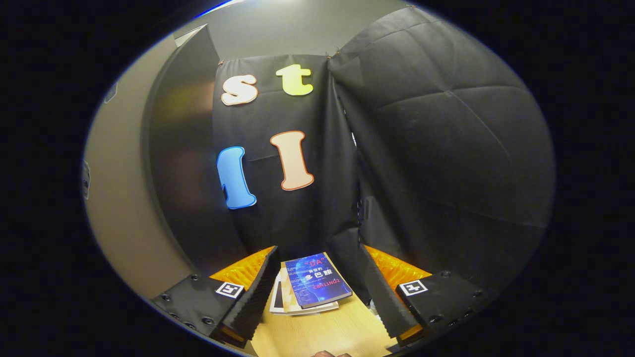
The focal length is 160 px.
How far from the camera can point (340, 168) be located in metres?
0.782

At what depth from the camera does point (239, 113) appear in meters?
0.623

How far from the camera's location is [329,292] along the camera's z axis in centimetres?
36.8

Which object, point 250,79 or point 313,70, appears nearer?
point 250,79

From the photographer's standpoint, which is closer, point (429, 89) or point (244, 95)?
point (429, 89)

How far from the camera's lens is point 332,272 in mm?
464

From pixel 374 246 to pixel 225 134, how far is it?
95.8 cm

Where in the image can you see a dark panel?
(183,148)

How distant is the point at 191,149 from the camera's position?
0.294m

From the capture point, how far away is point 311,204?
0.807 m

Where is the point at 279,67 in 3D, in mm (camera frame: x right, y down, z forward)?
(-229, -749, 664)

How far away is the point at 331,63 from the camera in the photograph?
0.691 metres

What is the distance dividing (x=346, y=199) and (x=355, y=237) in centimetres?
25.9

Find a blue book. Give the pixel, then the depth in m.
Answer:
[317,279], 0.435 m

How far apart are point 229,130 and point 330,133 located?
0.500 meters

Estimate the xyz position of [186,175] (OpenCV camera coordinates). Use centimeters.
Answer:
(-30.7, -1.8, 27.2)

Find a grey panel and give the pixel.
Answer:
(119, 198)

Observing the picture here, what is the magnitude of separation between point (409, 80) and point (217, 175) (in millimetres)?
696

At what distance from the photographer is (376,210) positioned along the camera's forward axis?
722 millimetres

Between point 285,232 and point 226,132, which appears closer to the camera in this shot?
point 226,132
